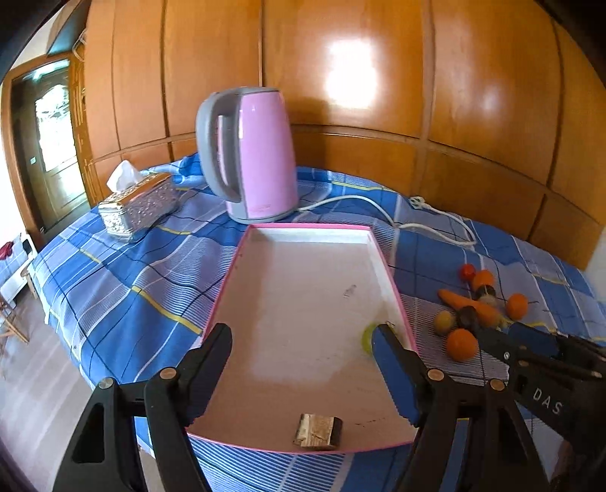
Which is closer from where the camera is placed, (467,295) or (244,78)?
(467,295)

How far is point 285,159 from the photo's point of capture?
36.6 centimetres

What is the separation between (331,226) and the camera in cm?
34.2

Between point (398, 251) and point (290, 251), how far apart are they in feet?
0.552

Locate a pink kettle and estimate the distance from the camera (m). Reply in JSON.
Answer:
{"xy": [253, 151], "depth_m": 0.328}

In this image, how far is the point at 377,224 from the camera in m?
0.369

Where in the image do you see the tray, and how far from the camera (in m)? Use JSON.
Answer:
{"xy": [231, 279], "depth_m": 0.264}

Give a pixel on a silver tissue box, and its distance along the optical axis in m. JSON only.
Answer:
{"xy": [138, 204], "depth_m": 0.371}

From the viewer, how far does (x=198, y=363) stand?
76mm

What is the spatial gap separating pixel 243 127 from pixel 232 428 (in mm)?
373

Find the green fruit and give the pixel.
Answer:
(367,337)

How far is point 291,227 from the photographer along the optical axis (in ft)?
1.136

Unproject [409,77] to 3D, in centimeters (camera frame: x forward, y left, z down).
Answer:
(33.2, -22.9, -39.4)

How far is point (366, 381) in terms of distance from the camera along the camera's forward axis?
0.183m

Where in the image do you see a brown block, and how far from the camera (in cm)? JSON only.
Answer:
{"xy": [318, 431], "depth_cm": 12.7}

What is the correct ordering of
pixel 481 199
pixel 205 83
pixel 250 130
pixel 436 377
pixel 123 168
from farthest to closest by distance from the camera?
pixel 205 83, pixel 481 199, pixel 123 168, pixel 250 130, pixel 436 377

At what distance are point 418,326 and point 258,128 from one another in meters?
0.351

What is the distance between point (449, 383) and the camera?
0.061 metres

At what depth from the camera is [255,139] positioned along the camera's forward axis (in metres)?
0.319

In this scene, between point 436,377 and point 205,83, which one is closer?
point 436,377

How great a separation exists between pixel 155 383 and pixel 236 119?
350mm

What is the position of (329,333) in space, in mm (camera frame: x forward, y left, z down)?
(226, -29, 71)
